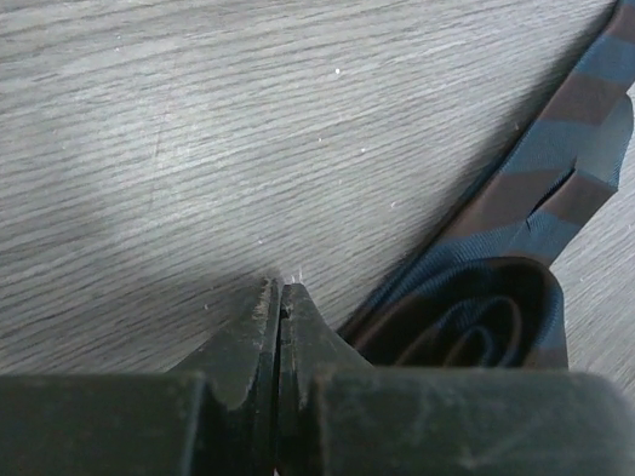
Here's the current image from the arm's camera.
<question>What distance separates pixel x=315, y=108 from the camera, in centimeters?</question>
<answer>15.3</answer>
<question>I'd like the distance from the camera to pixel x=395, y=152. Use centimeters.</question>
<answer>17.7</answer>
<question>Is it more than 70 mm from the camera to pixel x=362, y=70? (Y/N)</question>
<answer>Y</answer>
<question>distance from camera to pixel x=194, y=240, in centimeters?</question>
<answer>13.4</answer>
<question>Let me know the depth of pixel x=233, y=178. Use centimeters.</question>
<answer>13.9</answer>
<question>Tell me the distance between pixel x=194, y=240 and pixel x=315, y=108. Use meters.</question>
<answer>0.053</answer>
